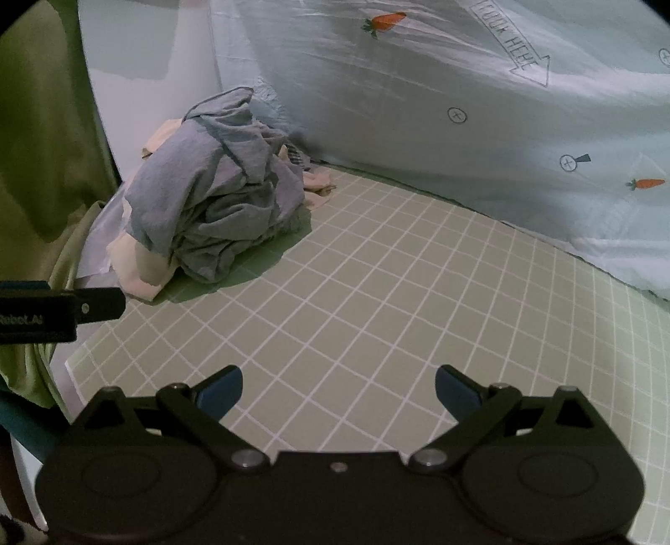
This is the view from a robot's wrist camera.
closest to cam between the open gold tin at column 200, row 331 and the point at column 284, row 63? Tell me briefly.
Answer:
I can't tell, because I don't see any open gold tin.
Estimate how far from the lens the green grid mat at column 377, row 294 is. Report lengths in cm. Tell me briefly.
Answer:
Depth: 35.5 centimetres.
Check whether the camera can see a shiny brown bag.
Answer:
No
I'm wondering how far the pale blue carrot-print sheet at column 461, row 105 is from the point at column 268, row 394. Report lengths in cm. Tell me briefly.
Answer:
43.8 centimetres
